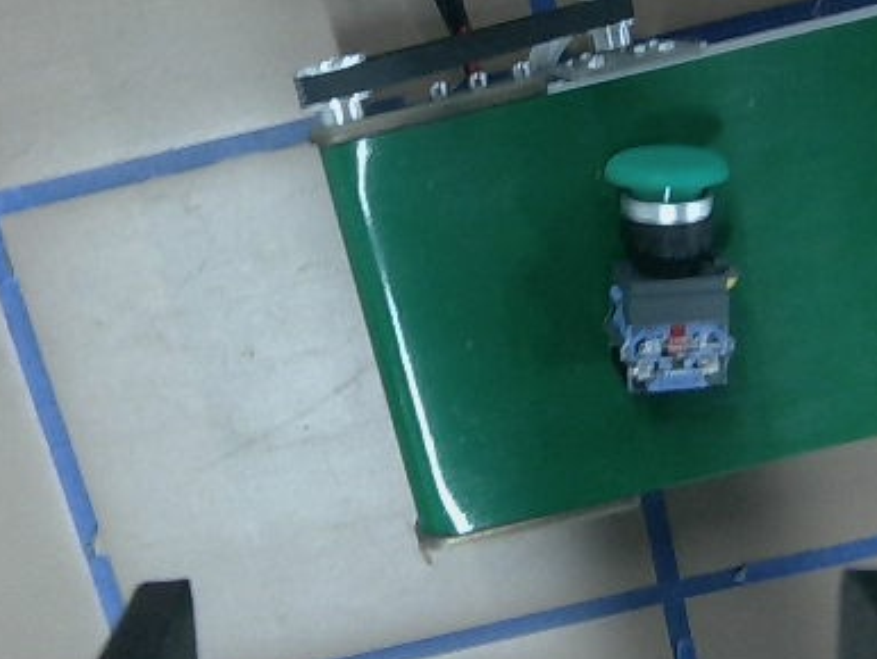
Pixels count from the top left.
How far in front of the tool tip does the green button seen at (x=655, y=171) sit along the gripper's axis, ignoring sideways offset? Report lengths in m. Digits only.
0.191

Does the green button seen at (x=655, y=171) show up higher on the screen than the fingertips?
yes

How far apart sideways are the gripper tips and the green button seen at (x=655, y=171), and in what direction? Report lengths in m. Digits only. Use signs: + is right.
0.061

